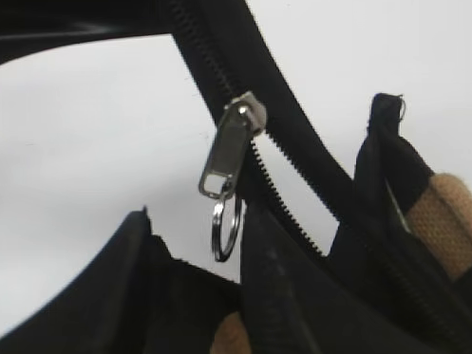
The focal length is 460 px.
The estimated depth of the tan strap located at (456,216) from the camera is 0.138 metres.
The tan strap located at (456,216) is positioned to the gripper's right.
